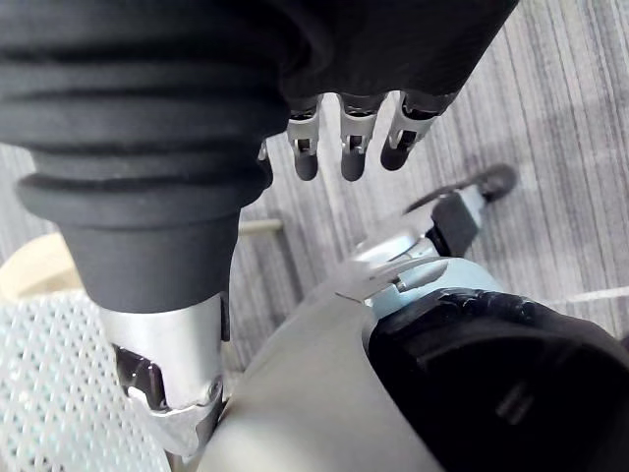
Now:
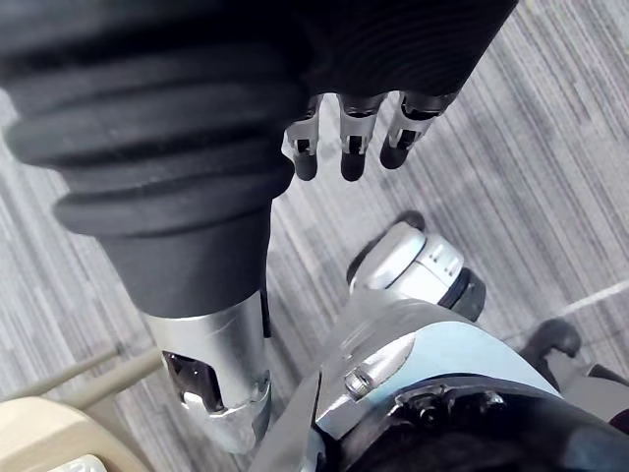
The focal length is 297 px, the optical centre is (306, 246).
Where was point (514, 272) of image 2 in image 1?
[535, 248]
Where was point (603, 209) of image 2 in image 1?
out of view
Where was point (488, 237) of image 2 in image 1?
[517, 206]
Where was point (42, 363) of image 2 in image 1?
hidden
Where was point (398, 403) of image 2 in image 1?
moved
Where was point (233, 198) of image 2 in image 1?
on the gripper
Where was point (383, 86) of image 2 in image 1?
on the gripper
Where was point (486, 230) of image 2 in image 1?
[516, 198]
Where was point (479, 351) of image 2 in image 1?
moved
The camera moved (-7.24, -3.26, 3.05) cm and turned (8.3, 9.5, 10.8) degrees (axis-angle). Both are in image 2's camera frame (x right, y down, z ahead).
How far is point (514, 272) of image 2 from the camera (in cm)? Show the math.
In image 1: (535, 248)
Lens distortion: small
Corrected for the turn = (535, 248) rotated by (-8.3, -9.5, -10.8) degrees = (466, 254)
Shift in x = 466 - 514 = -48 px
Pixels from centre = 466 - 306 = 160 px
Depth = (focal length * move right - pixels from centre * move ahead) / shift = (297 * (-7.24) - 160 * 3.05) / (-48) = (-2150.28 - 488) / (-48) = -2638.28 / (-48) = 55.0 cm
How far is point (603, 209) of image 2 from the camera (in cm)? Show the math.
In image 1: out of view, so can't triangulate
Depth: about 50.8 cm
